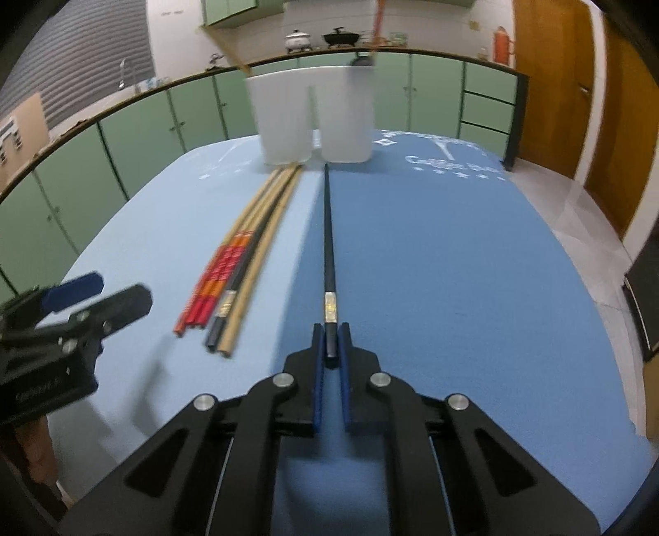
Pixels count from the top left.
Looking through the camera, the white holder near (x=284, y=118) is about 25 cm away.
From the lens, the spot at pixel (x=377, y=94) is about 145 cm away.
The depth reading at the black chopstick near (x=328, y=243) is 18 cm.
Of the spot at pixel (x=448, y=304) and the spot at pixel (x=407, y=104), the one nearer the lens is the spot at pixel (x=448, y=304).
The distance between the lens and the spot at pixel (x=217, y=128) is 151 cm.
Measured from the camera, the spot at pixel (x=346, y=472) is 8 cm away.
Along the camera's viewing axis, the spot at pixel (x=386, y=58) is 122 cm out.
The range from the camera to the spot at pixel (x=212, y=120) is 144 cm.
